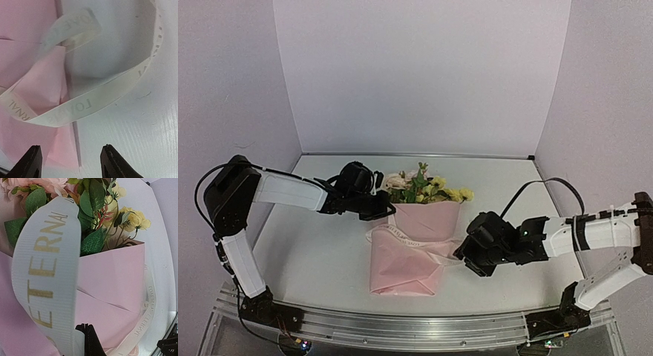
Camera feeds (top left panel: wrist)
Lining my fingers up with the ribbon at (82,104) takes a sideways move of 1.0 centimetres right.
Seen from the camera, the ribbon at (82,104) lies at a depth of 15.3 centimetres.
